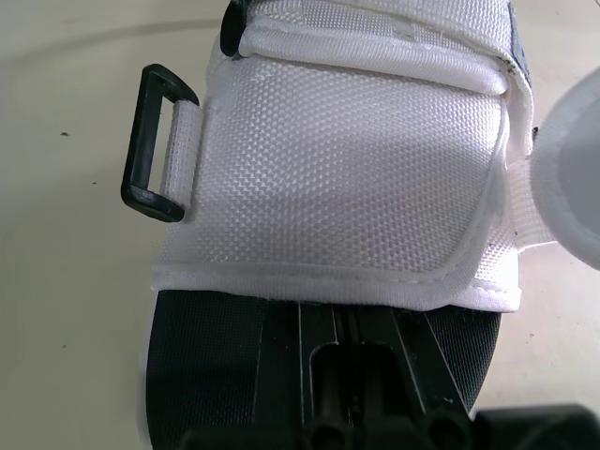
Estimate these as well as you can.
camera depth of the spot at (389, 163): 7.7 cm.
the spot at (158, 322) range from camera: 9.1 cm.
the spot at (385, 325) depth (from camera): 6.4 cm.
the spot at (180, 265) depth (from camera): 7.9 cm.
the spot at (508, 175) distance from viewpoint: 8.8 cm.
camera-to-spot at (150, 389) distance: 8.9 cm.
